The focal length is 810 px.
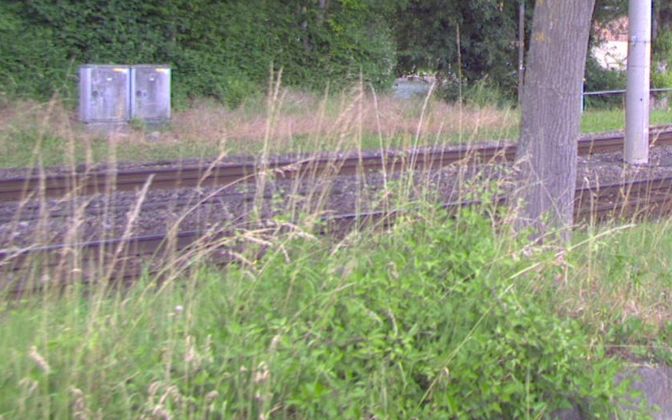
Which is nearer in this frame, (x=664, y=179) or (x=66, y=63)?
(x=664, y=179)

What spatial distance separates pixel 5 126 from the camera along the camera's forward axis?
13.5m

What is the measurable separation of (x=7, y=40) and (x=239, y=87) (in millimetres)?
4555

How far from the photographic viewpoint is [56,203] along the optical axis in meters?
8.78

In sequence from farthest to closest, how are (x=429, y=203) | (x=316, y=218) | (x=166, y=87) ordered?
(x=166, y=87)
(x=429, y=203)
(x=316, y=218)

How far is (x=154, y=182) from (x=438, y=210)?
11.7 ft

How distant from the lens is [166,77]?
59.4ft

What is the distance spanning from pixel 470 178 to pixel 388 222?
4988 millimetres

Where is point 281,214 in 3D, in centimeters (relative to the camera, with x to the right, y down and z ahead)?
(-53, 3, 863)

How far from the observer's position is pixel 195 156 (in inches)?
517

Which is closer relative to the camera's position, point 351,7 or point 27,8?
point 27,8

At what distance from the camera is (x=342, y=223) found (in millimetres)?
8271

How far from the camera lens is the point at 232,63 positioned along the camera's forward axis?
19.0 metres

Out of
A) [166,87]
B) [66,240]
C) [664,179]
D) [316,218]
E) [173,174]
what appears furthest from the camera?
[166,87]

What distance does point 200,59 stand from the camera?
1850 centimetres

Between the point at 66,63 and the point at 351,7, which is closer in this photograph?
the point at 66,63

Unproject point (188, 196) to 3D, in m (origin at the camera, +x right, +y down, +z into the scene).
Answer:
(-1.50, -0.16, 9.06)

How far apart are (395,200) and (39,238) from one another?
3.60 metres

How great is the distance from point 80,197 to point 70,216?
0.73 metres

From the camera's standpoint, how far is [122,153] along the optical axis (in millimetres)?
13424

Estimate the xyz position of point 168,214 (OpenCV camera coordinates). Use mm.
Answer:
(-1567, 15, 8363)

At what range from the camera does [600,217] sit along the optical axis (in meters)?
7.81

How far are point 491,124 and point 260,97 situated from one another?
5162 millimetres
